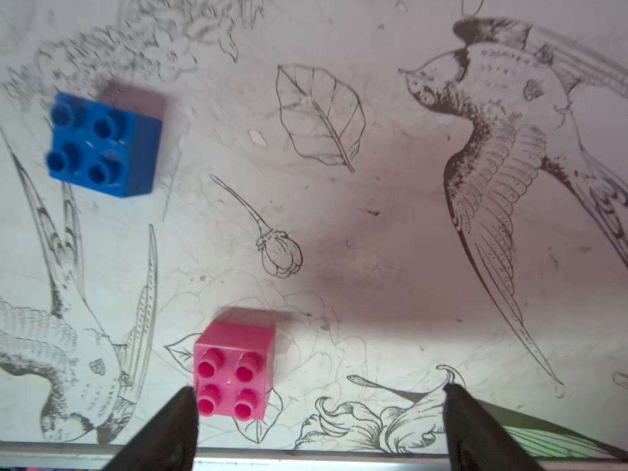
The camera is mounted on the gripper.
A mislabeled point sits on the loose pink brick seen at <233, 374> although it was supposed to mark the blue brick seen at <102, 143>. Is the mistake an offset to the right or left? right
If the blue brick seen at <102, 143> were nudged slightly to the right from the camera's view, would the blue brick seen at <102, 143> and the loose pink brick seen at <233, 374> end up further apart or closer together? closer together
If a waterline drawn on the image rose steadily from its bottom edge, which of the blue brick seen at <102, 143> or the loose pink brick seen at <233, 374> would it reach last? the blue brick
